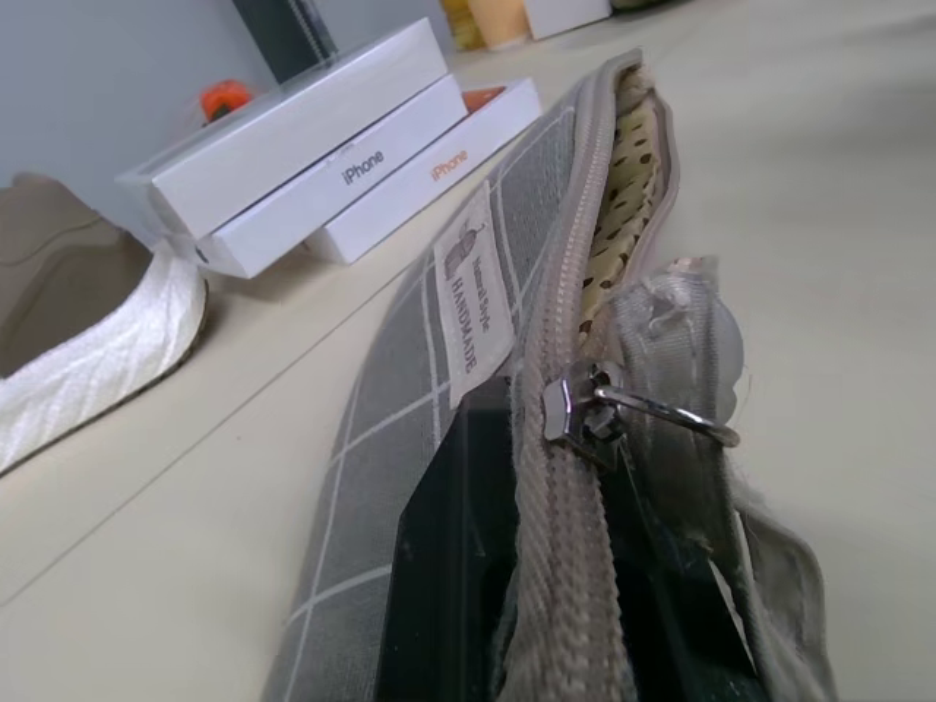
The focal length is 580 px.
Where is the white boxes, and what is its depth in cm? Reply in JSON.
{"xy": [335, 163], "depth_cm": 30.4}
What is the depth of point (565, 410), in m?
0.065
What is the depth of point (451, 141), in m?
0.343
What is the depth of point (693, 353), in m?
0.062
